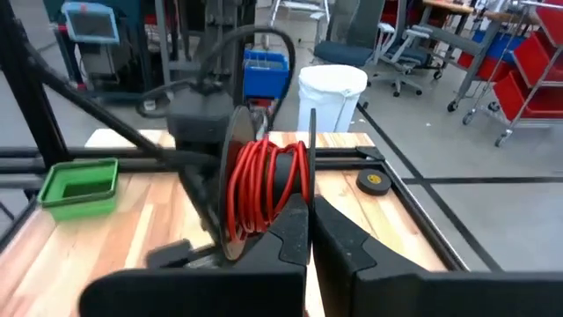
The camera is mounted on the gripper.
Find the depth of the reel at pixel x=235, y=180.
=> 0.12 metres
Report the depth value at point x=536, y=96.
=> 2.49 metres
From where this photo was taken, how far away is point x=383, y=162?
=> 0.72 metres
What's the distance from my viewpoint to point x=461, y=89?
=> 3.17 metres
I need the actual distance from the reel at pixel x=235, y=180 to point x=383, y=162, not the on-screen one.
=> 0.66 metres
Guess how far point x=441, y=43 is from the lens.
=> 3.60 metres
